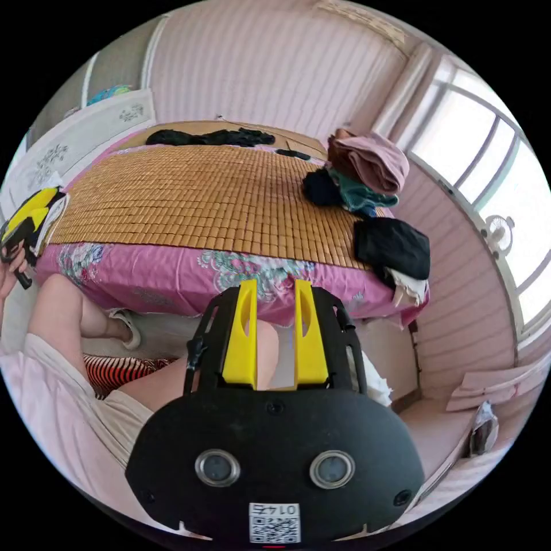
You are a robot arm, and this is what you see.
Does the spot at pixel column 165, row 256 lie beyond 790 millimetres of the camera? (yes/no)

no

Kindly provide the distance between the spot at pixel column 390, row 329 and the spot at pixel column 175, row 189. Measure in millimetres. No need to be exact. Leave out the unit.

1753

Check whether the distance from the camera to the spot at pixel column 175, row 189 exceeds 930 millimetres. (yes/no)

no

